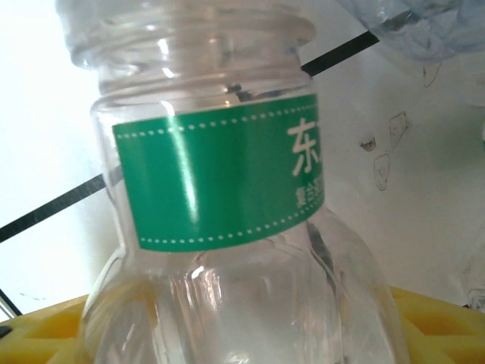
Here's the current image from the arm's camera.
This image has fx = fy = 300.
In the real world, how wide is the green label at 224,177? 3.0 centimetres wide.
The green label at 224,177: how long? close to 5.1 centimetres
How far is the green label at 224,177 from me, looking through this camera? The depth is 6.4 centimetres.
